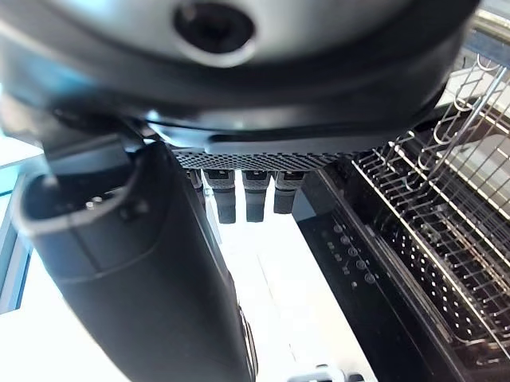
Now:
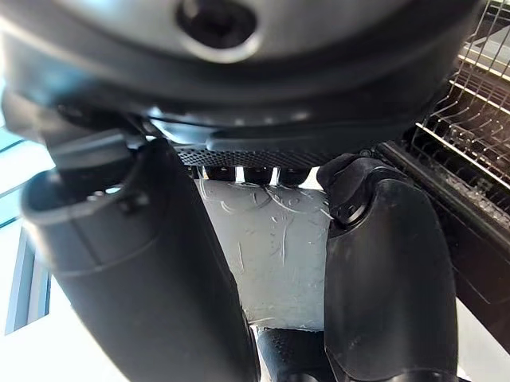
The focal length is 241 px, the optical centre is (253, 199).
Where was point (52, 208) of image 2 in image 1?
on the gripper
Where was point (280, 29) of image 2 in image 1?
moved
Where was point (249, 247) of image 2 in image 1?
out of view
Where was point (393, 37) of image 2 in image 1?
on the gripper
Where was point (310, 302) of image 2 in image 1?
out of view
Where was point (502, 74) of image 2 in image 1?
[479, 189]
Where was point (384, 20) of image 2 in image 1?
on the gripper
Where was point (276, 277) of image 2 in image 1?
out of view
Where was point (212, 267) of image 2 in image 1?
on the gripper
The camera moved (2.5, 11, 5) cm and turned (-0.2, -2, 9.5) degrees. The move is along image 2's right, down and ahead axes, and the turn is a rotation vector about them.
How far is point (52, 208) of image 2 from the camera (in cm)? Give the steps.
Same point in image 1: it moves with the camera, so can't triangulate
Depth ≈ 4.5 cm
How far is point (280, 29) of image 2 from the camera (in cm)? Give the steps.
Same point in image 1: it moved, so can't triangulate
Depth ≈ 3.9 cm
